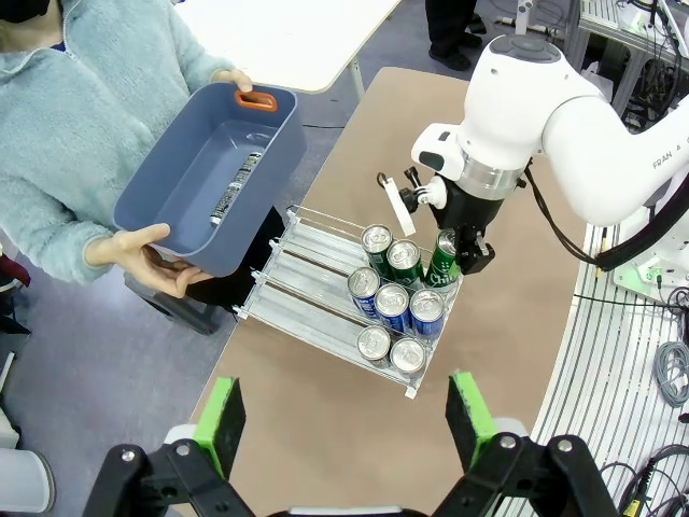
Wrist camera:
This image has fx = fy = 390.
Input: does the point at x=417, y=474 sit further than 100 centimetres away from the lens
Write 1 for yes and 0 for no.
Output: 0
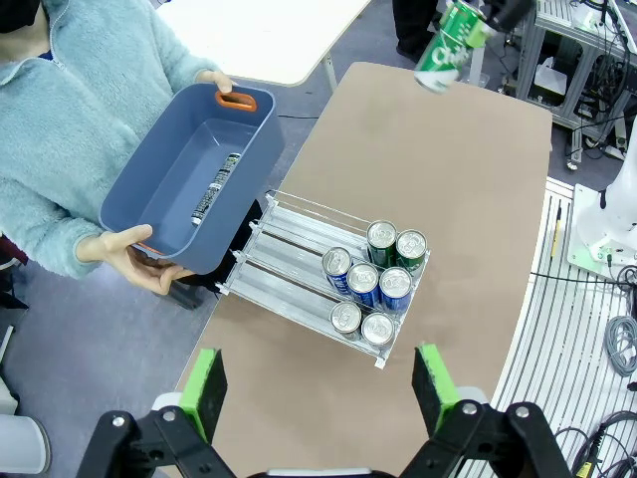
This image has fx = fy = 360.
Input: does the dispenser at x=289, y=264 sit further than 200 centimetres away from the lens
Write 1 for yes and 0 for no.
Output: 0
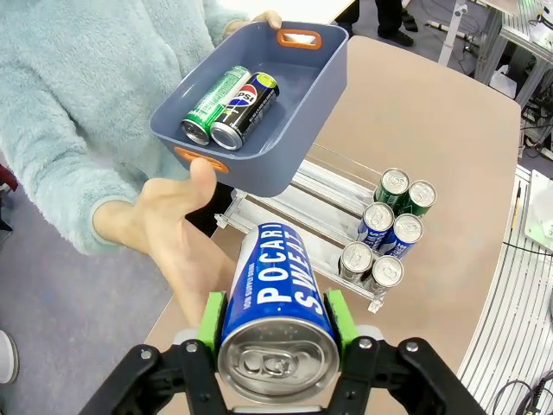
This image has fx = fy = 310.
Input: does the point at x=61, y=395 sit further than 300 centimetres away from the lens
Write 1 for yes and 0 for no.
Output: 0
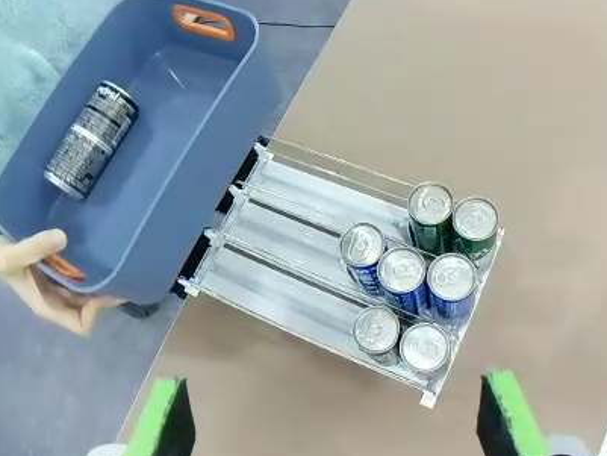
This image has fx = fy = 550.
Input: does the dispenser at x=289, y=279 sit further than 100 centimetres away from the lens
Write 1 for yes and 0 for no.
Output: 0
